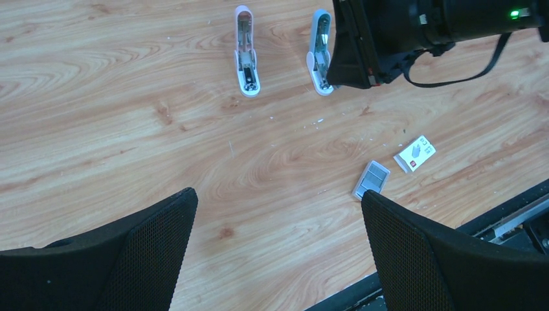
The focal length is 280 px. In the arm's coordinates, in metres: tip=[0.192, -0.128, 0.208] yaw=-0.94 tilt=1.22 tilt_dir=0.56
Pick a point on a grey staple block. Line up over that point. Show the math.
Grey staple block: pixel (371, 179)
Going straight down, the gripper lands at: (248, 228)
Error right in the image ≈ 0.160 m
Error up in the image ≈ 0.069 m
Image right, in the arm's axes = (cos(yaw), sin(yaw)) = (cos(-0.94), sin(-0.94)) = (0.590, -0.808)
Image up, in the arm's axes = (-sin(yaw), cos(yaw)) = (0.808, 0.590)
Move = error right · image right + error up · image up = 0.160 · (0.590, -0.808) + 0.069 · (0.808, 0.590) = (0.150, -0.089) m
Goal = tip + move = (0.192, -0.128) + (0.150, -0.089) = (0.342, -0.217) m
Distance to move = √(0.150² + (-0.089)²) = 0.174 m
Lined up before the move (within 0.02 m)? 0.174 ≥ 0.02, so no
